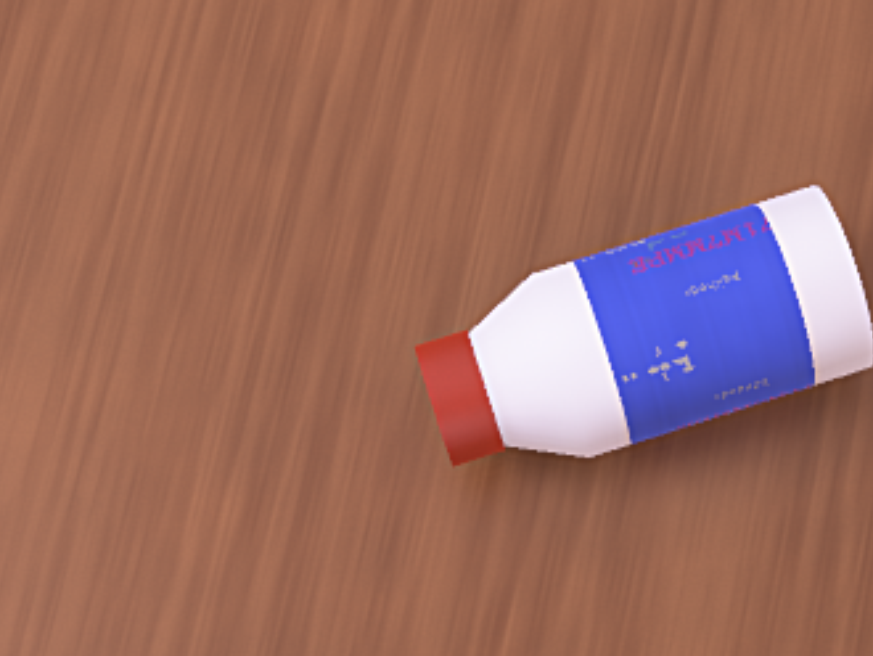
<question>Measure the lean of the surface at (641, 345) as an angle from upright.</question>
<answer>72 deg</answer>
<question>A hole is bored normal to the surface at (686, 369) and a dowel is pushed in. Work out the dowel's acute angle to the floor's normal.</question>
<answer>40 deg</answer>
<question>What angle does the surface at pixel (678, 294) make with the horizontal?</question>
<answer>4 deg</answer>
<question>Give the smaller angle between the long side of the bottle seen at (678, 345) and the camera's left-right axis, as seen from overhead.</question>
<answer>17 deg</answer>
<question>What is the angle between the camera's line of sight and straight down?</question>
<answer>17 deg</answer>
